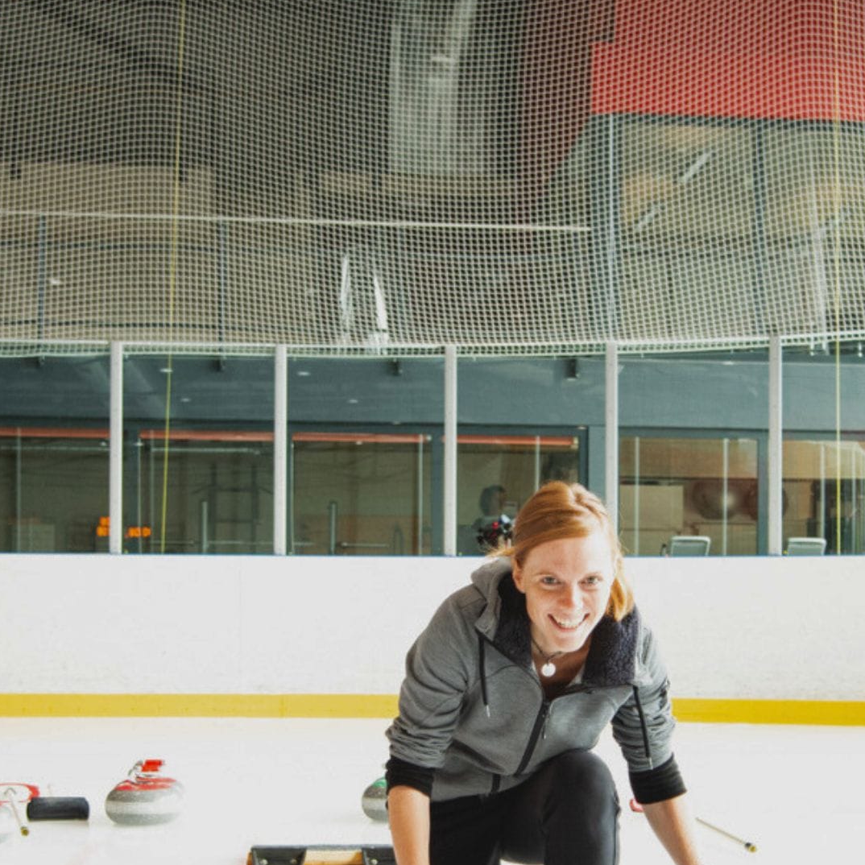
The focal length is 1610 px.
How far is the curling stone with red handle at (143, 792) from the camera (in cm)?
409.8
